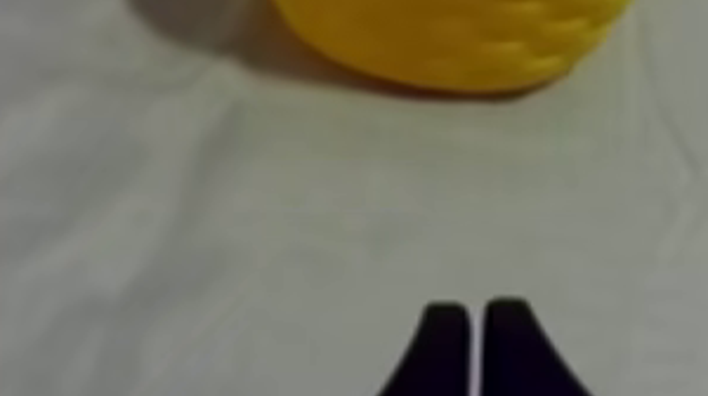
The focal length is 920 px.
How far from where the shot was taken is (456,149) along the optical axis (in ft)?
1.181

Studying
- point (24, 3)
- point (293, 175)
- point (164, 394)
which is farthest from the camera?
point (24, 3)

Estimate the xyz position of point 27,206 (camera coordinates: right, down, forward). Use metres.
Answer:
(-0.125, 0.005, 0.333)

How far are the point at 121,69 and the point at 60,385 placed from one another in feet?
0.469

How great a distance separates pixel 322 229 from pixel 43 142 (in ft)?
0.388

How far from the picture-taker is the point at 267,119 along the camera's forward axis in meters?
0.365

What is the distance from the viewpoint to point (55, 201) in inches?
13.23

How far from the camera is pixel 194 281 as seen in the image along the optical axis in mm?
319

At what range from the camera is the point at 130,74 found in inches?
14.74

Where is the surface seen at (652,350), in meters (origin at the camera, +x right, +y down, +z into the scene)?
(0.104, 0.055, 0.307)

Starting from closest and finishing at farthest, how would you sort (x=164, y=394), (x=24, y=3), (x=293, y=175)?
(x=164, y=394) → (x=293, y=175) → (x=24, y=3)

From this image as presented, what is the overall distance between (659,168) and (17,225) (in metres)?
0.253

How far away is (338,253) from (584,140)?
0.114 m

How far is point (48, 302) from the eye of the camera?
31.1 centimetres

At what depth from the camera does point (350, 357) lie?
1.001 feet

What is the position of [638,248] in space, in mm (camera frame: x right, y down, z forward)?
(107, 20, 334)

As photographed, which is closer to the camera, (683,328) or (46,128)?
(683,328)

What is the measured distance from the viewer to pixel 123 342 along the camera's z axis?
30.4 centimetres

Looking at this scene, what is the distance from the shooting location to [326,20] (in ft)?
1.157

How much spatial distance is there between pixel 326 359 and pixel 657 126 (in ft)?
0.570

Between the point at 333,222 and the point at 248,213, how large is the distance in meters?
0.032

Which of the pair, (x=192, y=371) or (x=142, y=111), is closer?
(x=192, y=371)
